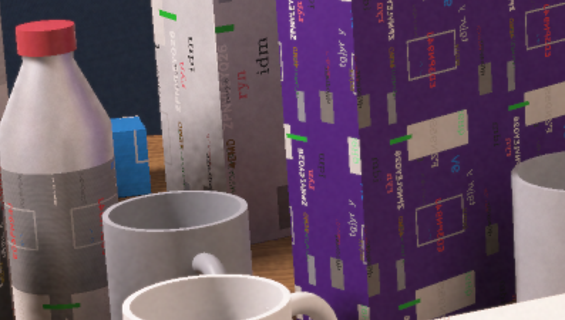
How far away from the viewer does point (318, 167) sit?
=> Somewhere near 1.004 m.
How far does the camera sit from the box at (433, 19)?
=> Close to 0.997 m.
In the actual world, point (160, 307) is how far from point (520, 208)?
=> About 0.215 m apart.
